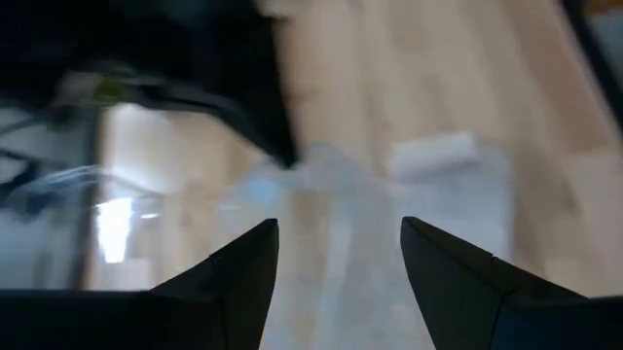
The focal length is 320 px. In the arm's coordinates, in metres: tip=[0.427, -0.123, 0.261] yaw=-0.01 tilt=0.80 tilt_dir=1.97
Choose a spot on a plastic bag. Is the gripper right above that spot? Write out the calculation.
Plastic bag: at (343, 305)
Spot straight below the gripper: (417, 276)
Offset right in the image: about -0.085 m
Offset up in the image: about -0.030 m
Image right, in the arm's axes = (cos(yaw), sin(yaw)) = (cos(-0.01), sin(-0.01)) = (1.000, -0.010)
Image up, in the arm's axes = (-sin(yaw), cos(yaw)) = (0.010, 1.000)
Move = offset right * image right + offset up * image up = -0.085 * (1.000, -0.010) + (-0.030) * (0.010, 1.000) = (-0.085, -0.029) m
Goal = tip + move = (0.427, -0.123) + (-0.085, -0.029) = (0.342, -0.152) m
Length of the move = sqrt((-0.085)^2 + (-0.029)^2) = 0.090 m
Lined up (within 0.02 m)? 0.090 >= 0.02, so no
